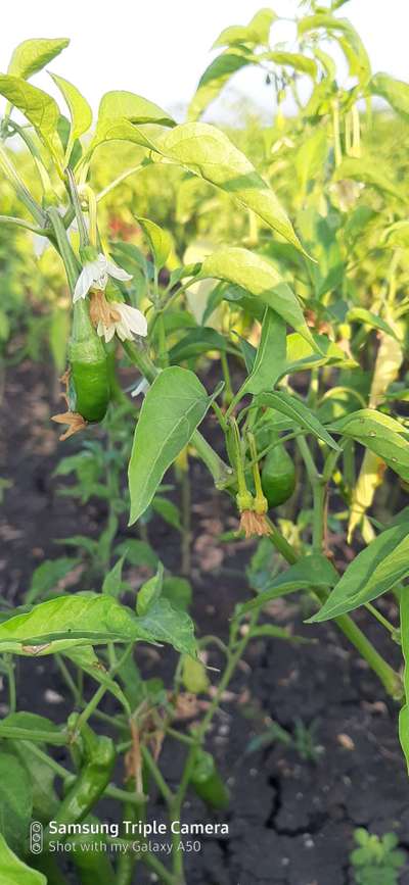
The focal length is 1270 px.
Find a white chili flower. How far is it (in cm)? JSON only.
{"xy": [97, 276], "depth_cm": 40.9}
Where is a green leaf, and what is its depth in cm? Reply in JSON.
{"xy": [163, 431], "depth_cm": 39.8}
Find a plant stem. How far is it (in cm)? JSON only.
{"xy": [346, 626], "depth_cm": 50.0}
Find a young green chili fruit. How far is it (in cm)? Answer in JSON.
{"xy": [85, 375], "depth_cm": 42.4}
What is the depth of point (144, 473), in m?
0.39
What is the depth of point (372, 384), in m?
0.59
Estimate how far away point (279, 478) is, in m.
0.48
